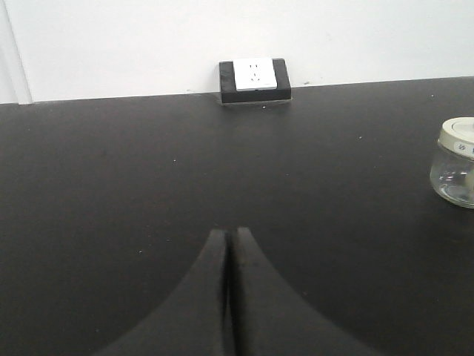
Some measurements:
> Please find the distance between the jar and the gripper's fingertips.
35.4cm.
